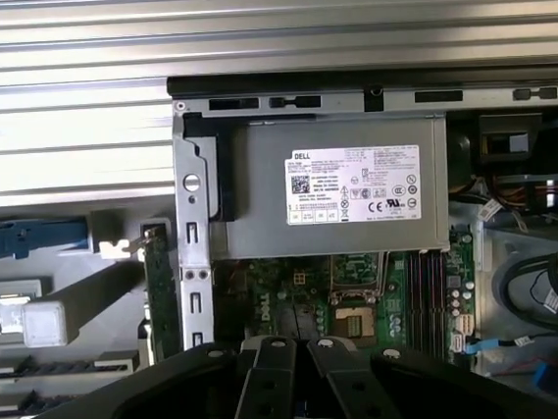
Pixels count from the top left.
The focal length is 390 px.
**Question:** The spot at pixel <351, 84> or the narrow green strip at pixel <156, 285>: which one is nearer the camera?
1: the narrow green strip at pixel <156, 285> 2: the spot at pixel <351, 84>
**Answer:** 2

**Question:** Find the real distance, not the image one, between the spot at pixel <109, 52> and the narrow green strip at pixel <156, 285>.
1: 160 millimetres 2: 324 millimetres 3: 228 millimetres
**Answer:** 3

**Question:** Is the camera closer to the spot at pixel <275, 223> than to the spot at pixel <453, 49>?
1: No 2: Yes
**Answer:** 2

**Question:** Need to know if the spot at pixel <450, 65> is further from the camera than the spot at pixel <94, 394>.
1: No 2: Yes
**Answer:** 2

